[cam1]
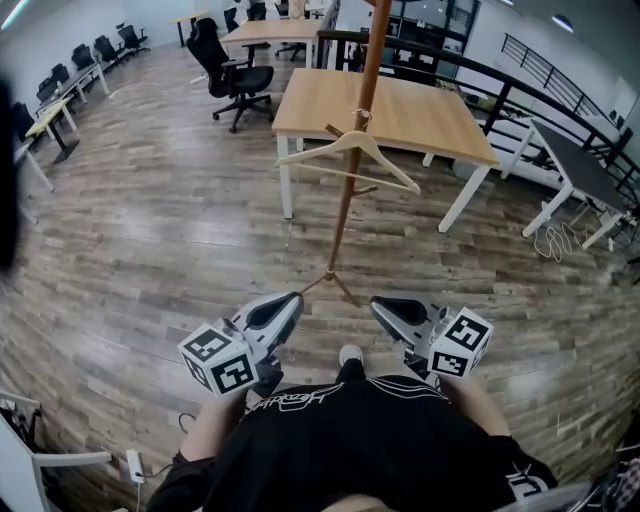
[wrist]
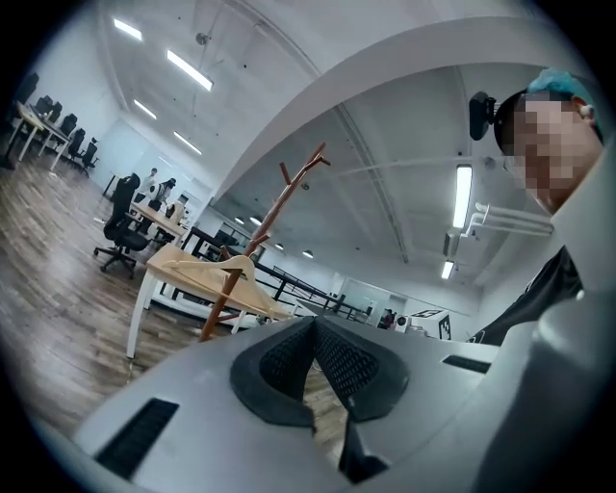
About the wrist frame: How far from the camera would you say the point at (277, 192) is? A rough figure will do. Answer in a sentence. The range from the camera to the point at (277, 192) is 15 ft.
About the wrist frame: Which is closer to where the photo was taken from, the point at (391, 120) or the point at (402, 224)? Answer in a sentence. Looking at the point at (391, 120) and the point at (402, 224), what sits nearer the lens is the point at (391, 120).
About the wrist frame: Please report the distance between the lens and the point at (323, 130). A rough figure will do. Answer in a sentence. The camera depth at the point at (323, 130) is 7 ft.
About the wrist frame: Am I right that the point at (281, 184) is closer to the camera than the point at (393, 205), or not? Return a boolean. False
